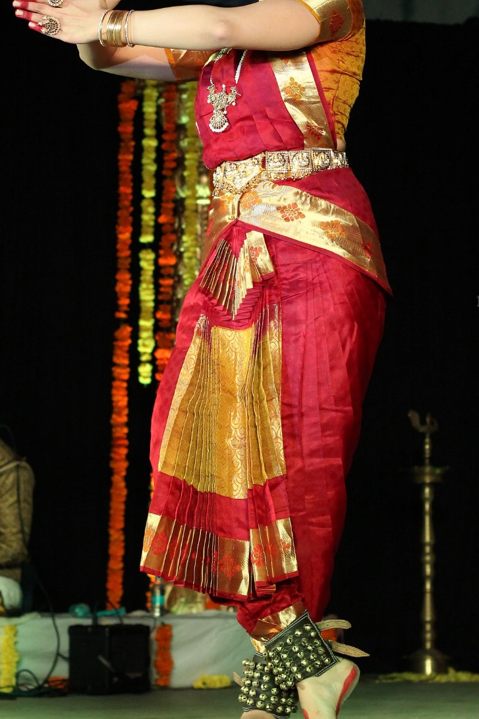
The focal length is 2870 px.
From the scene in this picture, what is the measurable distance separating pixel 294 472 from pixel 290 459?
24 mm

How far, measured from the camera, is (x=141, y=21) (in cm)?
456

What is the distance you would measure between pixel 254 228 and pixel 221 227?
134 mm

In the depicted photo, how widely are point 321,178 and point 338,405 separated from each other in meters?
0.43

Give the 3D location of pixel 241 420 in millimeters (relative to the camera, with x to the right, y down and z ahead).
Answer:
(3, 101, 4777)

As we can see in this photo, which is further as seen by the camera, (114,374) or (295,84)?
(114,374)

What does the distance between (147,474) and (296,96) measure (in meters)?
6.81

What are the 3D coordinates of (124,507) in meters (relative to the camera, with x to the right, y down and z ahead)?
(-0.46, 0.58, 11.38)

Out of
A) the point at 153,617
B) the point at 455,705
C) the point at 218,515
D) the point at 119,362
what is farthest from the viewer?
the point at 119,362

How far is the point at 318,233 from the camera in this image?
4859mm

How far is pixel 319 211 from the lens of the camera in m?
4.88

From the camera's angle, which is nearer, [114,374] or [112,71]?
[112,71]

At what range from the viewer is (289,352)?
4802 millimetres

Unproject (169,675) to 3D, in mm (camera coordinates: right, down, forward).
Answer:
(-232, 1042, 9482)

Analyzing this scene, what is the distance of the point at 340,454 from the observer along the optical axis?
15.7 feet

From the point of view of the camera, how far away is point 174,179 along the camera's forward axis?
1144 cm

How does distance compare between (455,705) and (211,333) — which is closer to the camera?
(211,333)

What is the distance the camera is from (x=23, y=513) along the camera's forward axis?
31.4ft

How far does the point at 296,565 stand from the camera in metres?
4.63

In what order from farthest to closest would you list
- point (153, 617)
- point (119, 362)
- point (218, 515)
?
point (119, 362) → point (153, 617) → point (218, 515)

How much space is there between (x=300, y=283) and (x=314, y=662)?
66cm

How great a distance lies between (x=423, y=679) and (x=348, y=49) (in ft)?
20.1

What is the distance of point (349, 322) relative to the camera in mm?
4837
